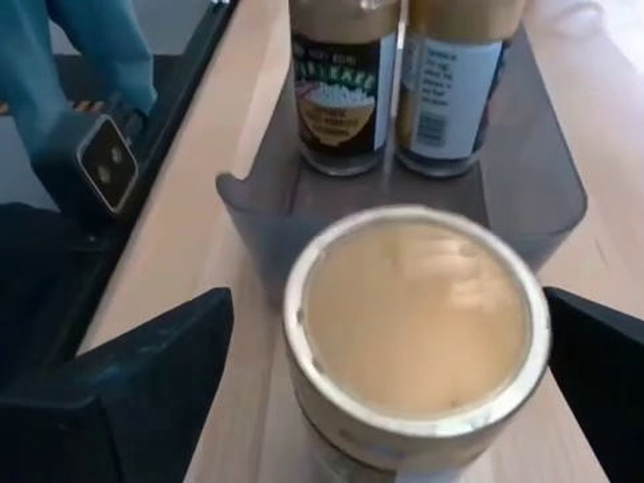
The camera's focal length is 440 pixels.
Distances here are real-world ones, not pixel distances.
Operator: Please compute the straight-line distance between the spot at (183, 309) and the spot at (345, 337). Round it. Use a full sentence.
Robot: From the spot at (183, 309) to the spot at (345, 337) it is 0.03 m.
Operator: How far does the spot at (553, 336) lie from the point of view of this shot? Round it. Use a full sentence.
Robot: The distance between the lens and the spot at (553, 336) is 0.10 m.
Operator: Relative to the camera, is the spot at (482, 137) farther off than the spot at (183, 309)? Yes or no?
Robot: yes
Operator: How far is it from the spot at (482, 137) over to the spot at (553, 336)? Round it. Use a full sentence.
Robot: The 3D distance between the spot at (482, 137) and the spot at (553, 336) comes to 0.19 m.
Operator: Is the spot at (537, 431) further back in the scene than the spot at (613, 404)? Yes or no?
Robot: yes
Operator: At what distance from the camera does the spot at (345, 337) appear? Round it. Use a full sentence.
Robot: In this image, the depth of the spot at (345, 337) is roughly 0.09 m.
Operator: What's the spatial distance between the spot at (537, 431) and the spot at (613, 404)? Round it. Use a full sentence.
Robot: The vector from the spot at (537, 431) to the spot at (613, 404) has a length of 0.12 m.
Operator: From this vantage point, how far off is the spot at (393, 460)? Round it. Use a full sentence.
Robot: From where the picture was taken, the spot at (393, 460) is about 0.09 m away.
